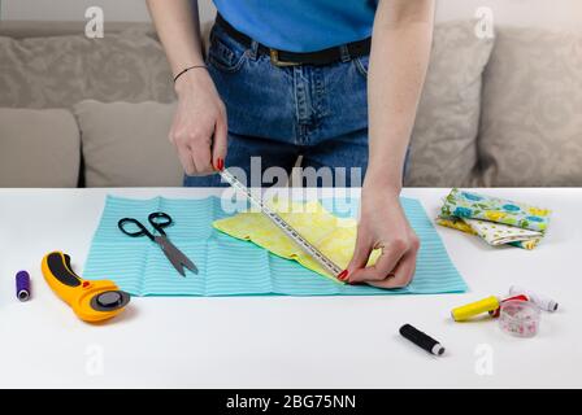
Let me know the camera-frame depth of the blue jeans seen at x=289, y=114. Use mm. 2271 mm
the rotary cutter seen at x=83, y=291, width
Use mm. 51 mm
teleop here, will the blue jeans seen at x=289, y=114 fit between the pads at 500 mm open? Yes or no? yes
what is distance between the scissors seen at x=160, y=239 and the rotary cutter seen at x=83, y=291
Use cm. 23.1 cm
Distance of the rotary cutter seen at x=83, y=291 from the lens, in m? 1.841 m
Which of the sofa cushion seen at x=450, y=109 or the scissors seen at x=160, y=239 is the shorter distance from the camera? the scissors
